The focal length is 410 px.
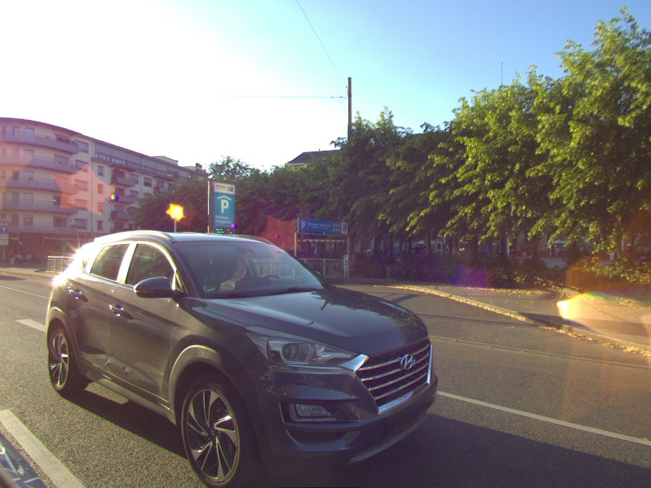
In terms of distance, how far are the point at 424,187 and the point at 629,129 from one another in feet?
27.0

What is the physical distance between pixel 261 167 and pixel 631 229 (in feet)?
80.8

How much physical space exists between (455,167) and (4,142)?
58385mm

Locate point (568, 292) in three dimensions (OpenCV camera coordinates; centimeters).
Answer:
(799, 155, 1348)

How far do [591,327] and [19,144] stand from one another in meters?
63.9

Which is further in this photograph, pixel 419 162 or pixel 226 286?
pixel 419 162

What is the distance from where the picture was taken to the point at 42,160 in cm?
5407

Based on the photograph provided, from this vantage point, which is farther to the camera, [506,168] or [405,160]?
[405,160]

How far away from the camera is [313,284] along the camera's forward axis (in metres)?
4.10

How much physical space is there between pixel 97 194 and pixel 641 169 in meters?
68.0

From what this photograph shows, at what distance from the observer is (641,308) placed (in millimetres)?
10289

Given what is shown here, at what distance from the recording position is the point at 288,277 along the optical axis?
4.17 metres

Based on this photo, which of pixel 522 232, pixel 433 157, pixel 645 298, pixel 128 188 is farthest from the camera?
pixel 128 188

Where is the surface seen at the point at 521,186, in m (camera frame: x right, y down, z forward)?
(6.75, -1.93, 14.07)

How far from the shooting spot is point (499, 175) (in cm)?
1418

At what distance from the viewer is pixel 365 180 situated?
21.6 m

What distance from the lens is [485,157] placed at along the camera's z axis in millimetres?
14541

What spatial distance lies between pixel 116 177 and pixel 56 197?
10.8 metres

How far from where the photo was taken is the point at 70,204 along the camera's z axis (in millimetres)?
57993

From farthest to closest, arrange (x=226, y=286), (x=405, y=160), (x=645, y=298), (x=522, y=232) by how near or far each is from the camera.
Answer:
(x=405, y=160)
(x=522, y=232)
(x=645, y=298)
(x=226, y=286)

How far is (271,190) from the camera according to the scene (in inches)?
1112

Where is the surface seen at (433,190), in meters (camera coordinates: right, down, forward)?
(4.45, -2.14, 16.83)

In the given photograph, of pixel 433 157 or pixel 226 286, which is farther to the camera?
pixel 433 157
